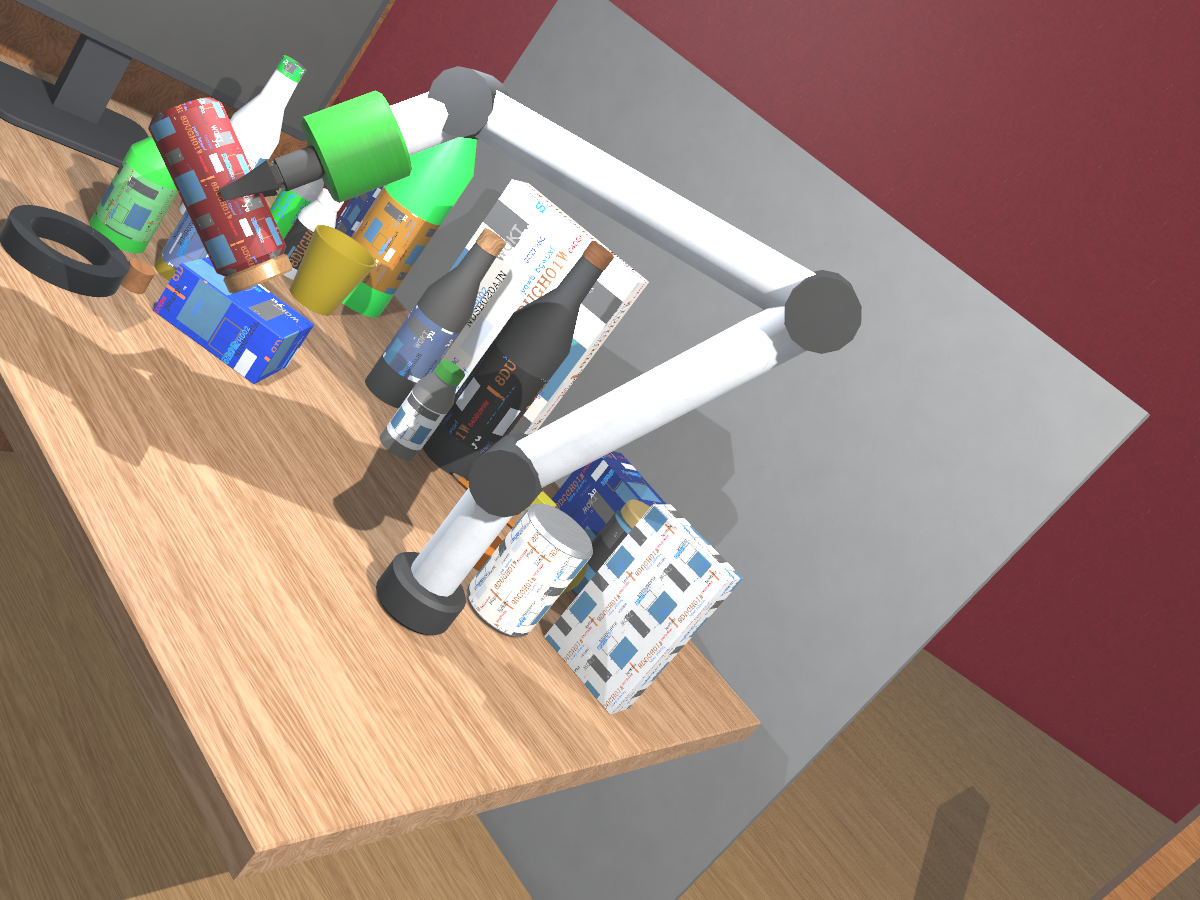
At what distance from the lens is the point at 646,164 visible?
1753 mm

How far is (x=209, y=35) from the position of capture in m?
1.355

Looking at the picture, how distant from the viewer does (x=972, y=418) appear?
4.675ft

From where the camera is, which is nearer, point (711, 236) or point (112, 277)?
point (711, 236)

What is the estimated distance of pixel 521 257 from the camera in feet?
4.153

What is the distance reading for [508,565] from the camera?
3.227 feet

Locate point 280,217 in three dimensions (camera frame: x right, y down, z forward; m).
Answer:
(-0.417, -0.304, 1.408)

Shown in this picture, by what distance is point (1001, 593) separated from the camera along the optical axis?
4215 mm

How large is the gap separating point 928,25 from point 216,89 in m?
2.757

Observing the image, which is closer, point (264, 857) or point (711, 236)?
point (264, 857)

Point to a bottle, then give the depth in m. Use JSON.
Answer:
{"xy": [433, 324], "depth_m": 1.224}

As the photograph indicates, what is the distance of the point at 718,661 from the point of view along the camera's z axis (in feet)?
5.223

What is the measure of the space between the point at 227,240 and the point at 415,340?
38.1 cm

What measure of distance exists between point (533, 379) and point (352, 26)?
615 millimetres

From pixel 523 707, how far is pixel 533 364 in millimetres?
394

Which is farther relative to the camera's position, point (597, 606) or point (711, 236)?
point (597, 606)

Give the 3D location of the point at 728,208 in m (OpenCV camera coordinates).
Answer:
(0.198, -0.372, 1.661)

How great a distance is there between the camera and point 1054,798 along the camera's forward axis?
382.8 centimetres
